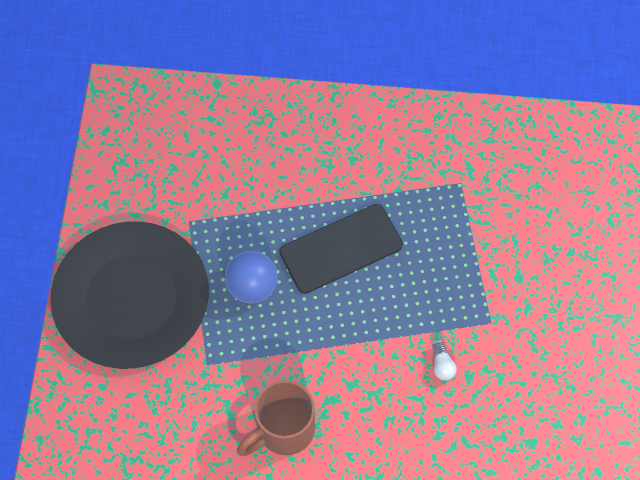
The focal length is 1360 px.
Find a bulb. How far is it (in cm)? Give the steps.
Position in the image: (443, 362)
Edge pixels: (443, 341), (446, 380)
Size in pixels = √((446 − 443)² + (380 − 341)²) = 39 px
Physical size ≈ 5.2 cm
Distance = focal length × physical size ÷ size in pixels = 1360 × 5.2 ÷ 39 = 181.3 cm
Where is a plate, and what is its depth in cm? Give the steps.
Position in the image: (129, 295)
Edge pixels: (58, 330), (200, 259)
Size in pixels = √((200 − 58)² + (330 − 259)²) = 159 px
Physical size ≈ 20.1 cm
Distance = focal length × physical size ÷ size in pixels = 1360 × 20.1 ÷ 159 = 171.9 cm
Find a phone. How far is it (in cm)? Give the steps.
Position in the image: (340, 248)
Edge pixels: (289, 272), (392, 224)
Size in pixels = √((392 − 289)² + (272 − 224)²) = 114 px
Physical size ≈ 15.1 cm
Distance = focal length × physical size ÷ size in pixels = 1360 × 15.1 ÷ 114 = 180.1 cm
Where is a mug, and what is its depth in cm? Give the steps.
Position in the image: (282, 420)
Edge pixels: (276, 382), (276, 453)
Size in pixels = 453 − 382 = 71 px
Physical size ≈ 9.0 cm
Distance = focal length × physical size ÷ size in pixels = 1360 × 9.0 ÷ 71 = 172.4 cm
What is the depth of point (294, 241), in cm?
176.9
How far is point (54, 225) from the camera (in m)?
2.578
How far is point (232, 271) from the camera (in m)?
1.698
